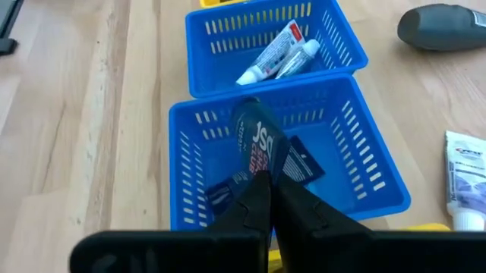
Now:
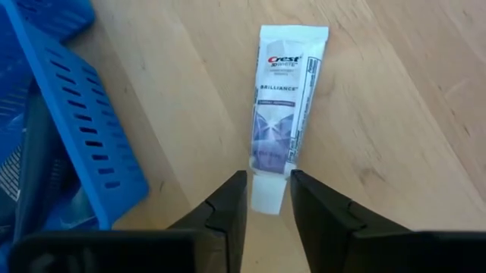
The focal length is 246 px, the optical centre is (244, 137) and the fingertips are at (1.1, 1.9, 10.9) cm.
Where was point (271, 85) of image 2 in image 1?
[464, 163]
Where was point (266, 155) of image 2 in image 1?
[475, 201]
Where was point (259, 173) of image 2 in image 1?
[466, 210]
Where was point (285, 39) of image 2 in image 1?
[467, 141]
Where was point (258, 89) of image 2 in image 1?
[453, 163]
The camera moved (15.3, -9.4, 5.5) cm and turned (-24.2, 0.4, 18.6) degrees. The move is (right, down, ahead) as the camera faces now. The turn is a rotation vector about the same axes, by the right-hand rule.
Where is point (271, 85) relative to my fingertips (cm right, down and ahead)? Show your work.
In image 1: (464, 163)
Lens distortion: small
Corrected for the turn = (464, 163) rotated by (24.2, -0.4, -18.6) degrees = (464, -24)
Parallax in x = 464 - 271 = 193 px
Pixels from centre = 464 - 244 = 220 px
Depth = (focal length × move right - pixels from centre × move ahead) / parallax = (246 × 15.3 - 220 × 5.5) / 193 = (3763.8 - 1210) / 193 = 2553.8 / 193 = 13.2 cm
Right of the camera = (x - centre x) × depth / focal length = (271 - 244) × 13.2 / 246 = 1.4 cm
Down from the camera = (y - centre y) × depth / focal length = (85 - 137) × 13.2 / 246 = -2.8 cm
From the fingertips = (right, down, depth) - fingertips = (1.4, -2.8, 13.2) - (1.1, 1.9, 10.9) = (0.3, -4.7, 2.3) cm
Is that point where the fingertips would close? no
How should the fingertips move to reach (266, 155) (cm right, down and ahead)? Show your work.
In image 1: (475, 201)
Lens distortion: small
Corrected for the turn = (475, 201) rotated by (24.2, -0.4, -18.6) degrees = (474, 17)
Parallax in x = 474 - 266 = 208 px
Pixels from centre = 474 - 244 = 230 px
Depth = (focal length × move right - pixels from centre × move ahead) / parallax = (246 × 15.3 - 230 × 5.5) / 208 = (3763.8 - 1265) / 208 = 2498.8 / 208 = 12.0 cm
Right of the camera = (x - centre x) × depth / focal length = (266 - 244) × 12.0 / 246 = 1.1 cm
Down from the camera = (y - centre y) × depth / focal length = (155 - 137) × 12.0 / 246 = 0.9 cm
From the fingertips = (right, down, depth) - fingertips = (1.1, 0.9, 12.0) - (1.1, 1.9, 10.9) = (0.0, -1.0, 1.1) cm
Is that point where the fingertips would close? maybe
